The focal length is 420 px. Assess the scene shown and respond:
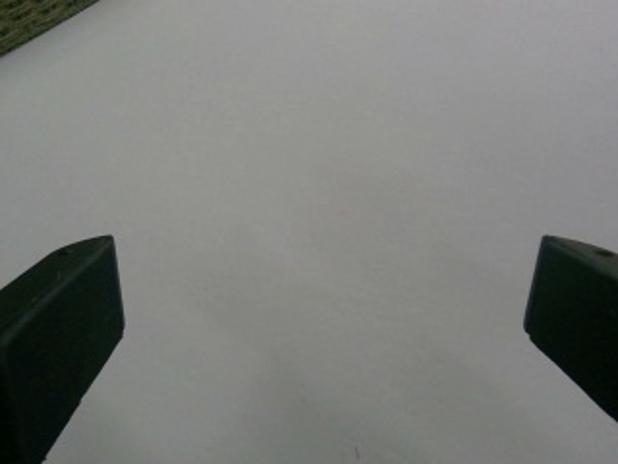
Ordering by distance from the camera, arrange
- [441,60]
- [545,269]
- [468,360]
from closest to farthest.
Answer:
[545,269], [468,360], [441,60]

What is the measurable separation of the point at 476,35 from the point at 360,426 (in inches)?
11.03

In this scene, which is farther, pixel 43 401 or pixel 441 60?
pixel 441 60

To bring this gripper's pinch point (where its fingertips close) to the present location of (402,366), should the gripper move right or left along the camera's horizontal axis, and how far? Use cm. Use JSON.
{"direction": "right", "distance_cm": 3.9}

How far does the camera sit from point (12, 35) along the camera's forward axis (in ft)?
1.137

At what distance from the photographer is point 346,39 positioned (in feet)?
1.054

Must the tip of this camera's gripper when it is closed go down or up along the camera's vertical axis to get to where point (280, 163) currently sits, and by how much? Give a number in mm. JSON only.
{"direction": "up", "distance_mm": 50}

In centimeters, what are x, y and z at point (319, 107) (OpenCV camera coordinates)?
(0.7, -8.3, 28.1)

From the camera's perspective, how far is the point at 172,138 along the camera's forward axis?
0.277 m

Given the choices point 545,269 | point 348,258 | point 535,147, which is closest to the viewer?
point 545,269

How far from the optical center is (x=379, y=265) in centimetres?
21.2

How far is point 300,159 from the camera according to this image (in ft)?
0.841

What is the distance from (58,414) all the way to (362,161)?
0.212 metres

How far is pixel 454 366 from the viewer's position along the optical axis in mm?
183

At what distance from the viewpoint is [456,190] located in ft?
0.770

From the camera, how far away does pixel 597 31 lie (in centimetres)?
30.3

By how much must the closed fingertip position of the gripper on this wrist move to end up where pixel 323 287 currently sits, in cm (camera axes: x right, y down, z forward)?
(0.5, 1.9, 9.5)

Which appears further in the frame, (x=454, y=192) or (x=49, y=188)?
(x=49, y=188)

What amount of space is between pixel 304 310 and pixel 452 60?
0.209m

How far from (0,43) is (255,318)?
0.345 m

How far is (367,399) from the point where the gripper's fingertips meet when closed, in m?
0.093

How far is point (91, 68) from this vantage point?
1.082ft

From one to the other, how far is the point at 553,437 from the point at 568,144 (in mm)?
161

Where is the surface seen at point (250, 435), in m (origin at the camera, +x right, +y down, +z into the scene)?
(-0.025, 0.085, 0.173)

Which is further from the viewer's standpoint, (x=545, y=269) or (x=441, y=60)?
(x=441, y=60)

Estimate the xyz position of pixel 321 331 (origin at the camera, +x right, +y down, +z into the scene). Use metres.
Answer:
(0.006, 0.046, 0.196)

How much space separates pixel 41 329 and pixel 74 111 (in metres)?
0.295
